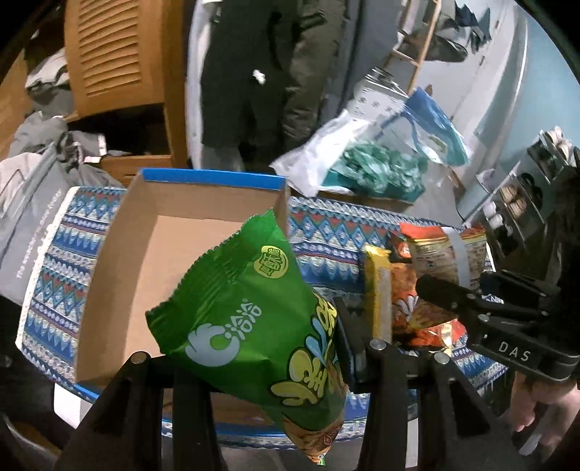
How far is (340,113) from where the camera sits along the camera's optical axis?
479mm

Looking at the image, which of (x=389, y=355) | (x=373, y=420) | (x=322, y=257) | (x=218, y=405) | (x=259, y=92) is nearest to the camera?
(x=373, y=420)

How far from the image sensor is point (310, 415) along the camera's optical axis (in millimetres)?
75

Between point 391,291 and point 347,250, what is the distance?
0.11m

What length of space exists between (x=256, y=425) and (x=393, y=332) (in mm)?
229

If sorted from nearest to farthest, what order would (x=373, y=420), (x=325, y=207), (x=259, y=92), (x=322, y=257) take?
(x=373, y=420) < (x=322, y=257) < (x=325, y=207) < (x=259, y=92)

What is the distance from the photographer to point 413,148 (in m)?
0.47

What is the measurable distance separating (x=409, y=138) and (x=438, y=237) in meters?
0.47

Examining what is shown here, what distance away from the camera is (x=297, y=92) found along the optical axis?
16.20 inches

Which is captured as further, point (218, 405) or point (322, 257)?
point (322, 257)

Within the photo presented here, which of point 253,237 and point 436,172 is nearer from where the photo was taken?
point 253,237

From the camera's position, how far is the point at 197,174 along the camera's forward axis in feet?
0.93

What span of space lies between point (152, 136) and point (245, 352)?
36.31 inches

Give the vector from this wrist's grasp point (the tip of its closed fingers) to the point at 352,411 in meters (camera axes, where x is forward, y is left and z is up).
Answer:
(0.101, -0.087, -0.195)

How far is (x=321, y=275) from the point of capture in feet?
1.10

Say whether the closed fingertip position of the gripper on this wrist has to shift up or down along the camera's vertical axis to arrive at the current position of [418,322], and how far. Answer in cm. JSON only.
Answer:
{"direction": "down", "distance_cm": 2.8}

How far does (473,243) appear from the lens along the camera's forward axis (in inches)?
4.76

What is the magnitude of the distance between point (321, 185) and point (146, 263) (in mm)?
419

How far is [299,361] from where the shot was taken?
6.8cm

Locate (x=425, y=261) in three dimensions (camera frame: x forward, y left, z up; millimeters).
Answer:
(135, -96, -12)

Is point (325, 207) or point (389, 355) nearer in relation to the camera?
point (389, 355)

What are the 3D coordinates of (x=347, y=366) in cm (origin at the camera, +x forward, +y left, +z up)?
(7.4, -2.3, -4.7)

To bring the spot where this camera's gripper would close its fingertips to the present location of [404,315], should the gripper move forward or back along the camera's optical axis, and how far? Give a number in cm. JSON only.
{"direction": "forward", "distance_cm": 15.6}

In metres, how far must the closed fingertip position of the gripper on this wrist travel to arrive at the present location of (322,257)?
0.23

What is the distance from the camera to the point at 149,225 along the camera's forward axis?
32.1 cm

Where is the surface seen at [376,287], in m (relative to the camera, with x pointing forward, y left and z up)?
(0.308, -0.130, -0.065)

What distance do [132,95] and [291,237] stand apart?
0.63 metres
